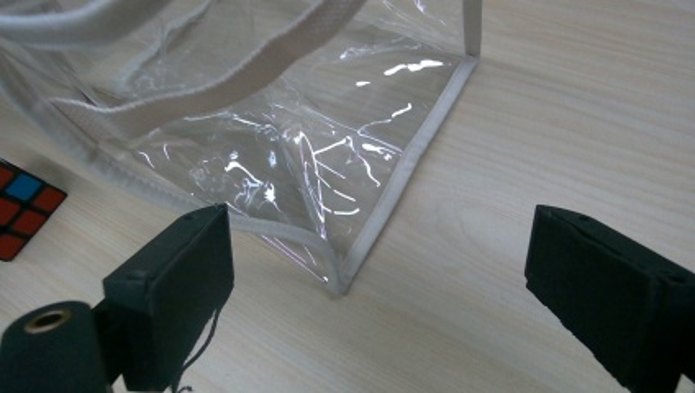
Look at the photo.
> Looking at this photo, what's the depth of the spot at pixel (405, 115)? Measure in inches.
I'd estimate 9.8 in.
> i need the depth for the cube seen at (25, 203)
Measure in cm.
Close to 23.3 cm.
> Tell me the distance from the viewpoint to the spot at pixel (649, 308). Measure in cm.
About 6.2 cm.
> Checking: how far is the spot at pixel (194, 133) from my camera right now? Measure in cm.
I'd say 26.3 cm.
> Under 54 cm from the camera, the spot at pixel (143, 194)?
yes
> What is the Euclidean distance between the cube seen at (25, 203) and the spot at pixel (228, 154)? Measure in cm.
13.4 cm or so.
